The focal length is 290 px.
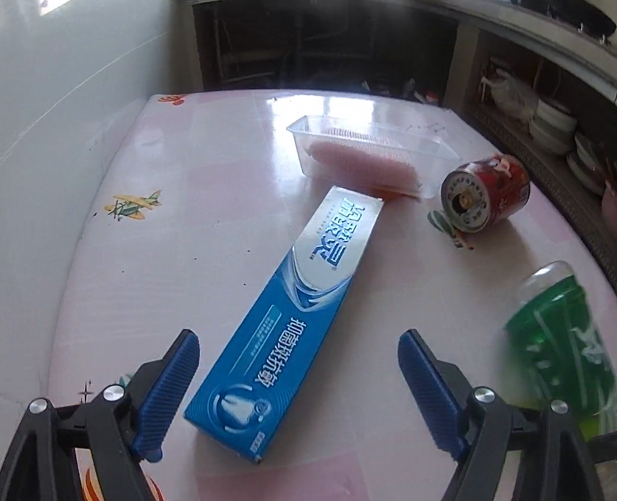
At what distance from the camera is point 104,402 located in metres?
0.056

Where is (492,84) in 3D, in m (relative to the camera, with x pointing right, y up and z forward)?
(0.647, 0.579, 0.751)

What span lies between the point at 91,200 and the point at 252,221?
0.240 meters

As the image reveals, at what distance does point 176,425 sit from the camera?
0.142m

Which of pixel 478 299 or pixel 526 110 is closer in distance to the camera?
pixel 478 299

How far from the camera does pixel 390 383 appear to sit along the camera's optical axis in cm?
16.8

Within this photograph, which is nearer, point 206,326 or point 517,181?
point 206,326

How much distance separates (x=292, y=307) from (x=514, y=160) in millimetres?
266

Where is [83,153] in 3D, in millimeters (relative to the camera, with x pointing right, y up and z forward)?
(-289, 130, 283)

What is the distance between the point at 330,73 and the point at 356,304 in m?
1.412

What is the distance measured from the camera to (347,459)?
137 millimetres

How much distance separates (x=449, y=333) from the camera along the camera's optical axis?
19.1cm

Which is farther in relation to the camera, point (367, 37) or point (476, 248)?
point (367, 37)

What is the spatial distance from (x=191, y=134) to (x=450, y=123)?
0.417 meters

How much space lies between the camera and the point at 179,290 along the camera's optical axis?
0.205 meters

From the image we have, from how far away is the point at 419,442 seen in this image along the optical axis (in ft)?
0.465

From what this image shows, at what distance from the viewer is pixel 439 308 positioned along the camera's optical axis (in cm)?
20.5

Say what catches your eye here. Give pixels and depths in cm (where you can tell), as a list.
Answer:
- white wall (9, 167)
- blue toothpaste box (290, 320): 16.1 cm
- clear plastic tray (371, 153)
- red can (486, 190): 21.3 cm
- pink table (210, 243): 23.6 cm
